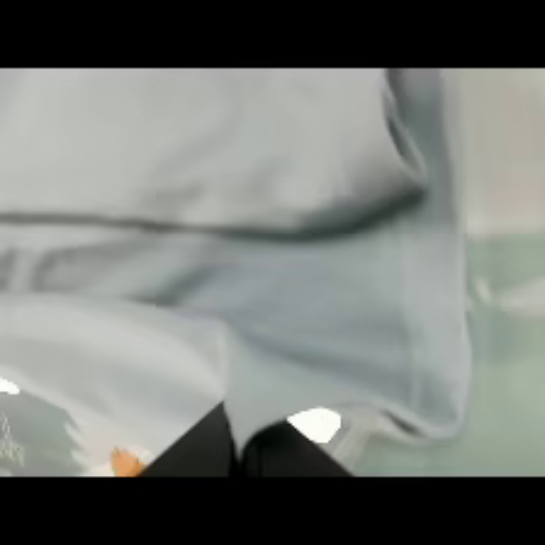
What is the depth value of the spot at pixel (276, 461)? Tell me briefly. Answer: The spot at pixel (276, 461) is at a depth of 14.1 cm.
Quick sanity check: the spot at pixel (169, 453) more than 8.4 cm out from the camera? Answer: yes
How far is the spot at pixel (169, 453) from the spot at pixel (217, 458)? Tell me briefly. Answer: The distance from the spot at pixel (169, 453) to the spot at pixel (217, 458) is 1.3 cm.
